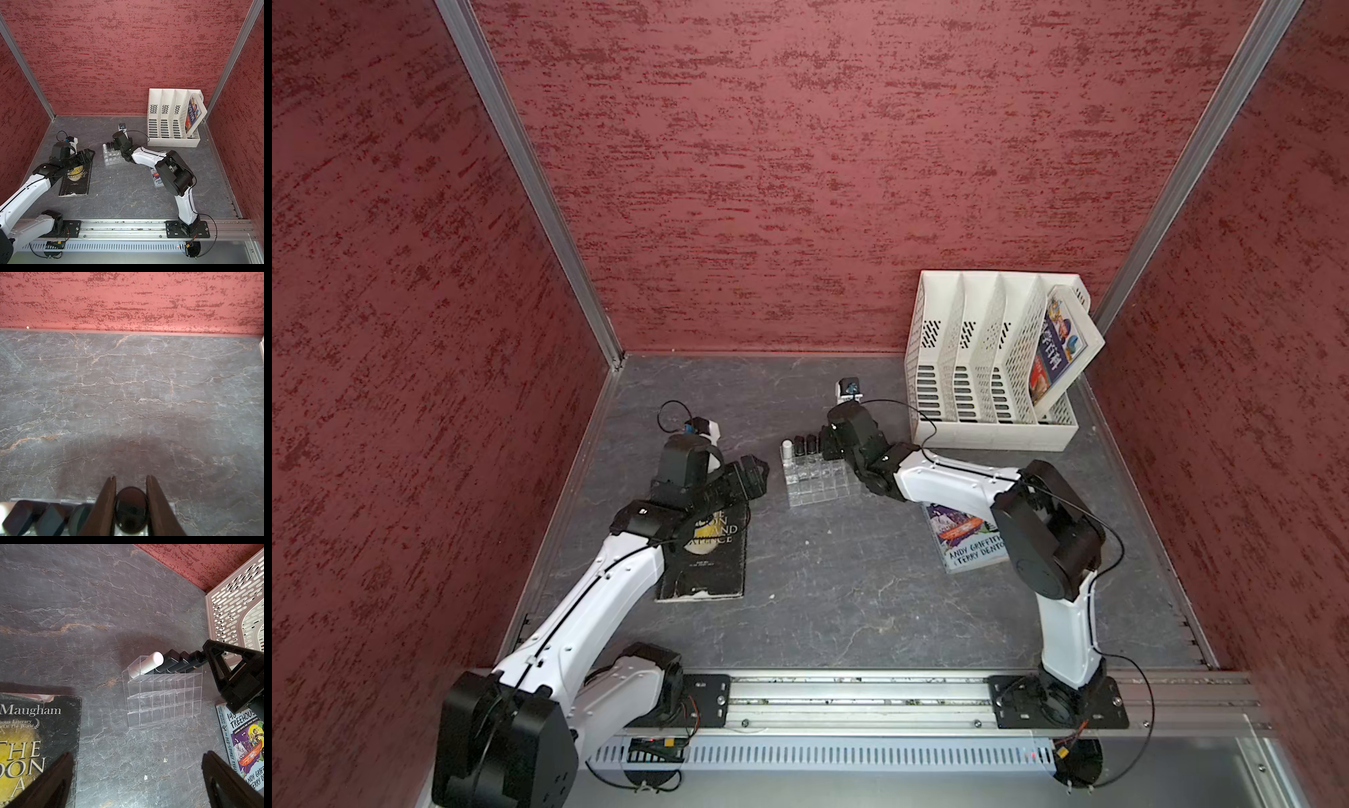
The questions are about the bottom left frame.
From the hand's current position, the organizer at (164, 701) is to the right.
